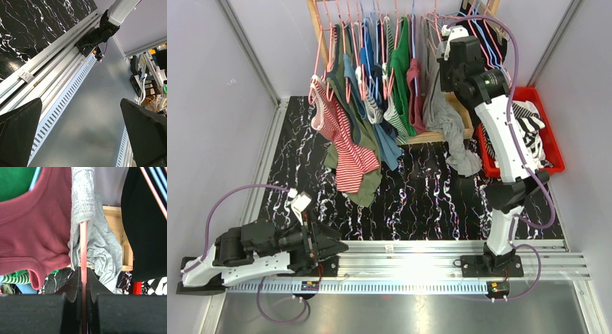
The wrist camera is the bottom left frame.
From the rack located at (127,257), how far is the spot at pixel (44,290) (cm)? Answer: 32.0cm
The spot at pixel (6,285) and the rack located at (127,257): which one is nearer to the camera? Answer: the spot at pixel (6,285)
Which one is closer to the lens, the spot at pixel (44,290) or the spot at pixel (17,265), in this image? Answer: the spot at pixel (17,265)
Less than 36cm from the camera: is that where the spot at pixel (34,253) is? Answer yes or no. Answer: yes
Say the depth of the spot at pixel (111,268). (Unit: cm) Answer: 42.8cm
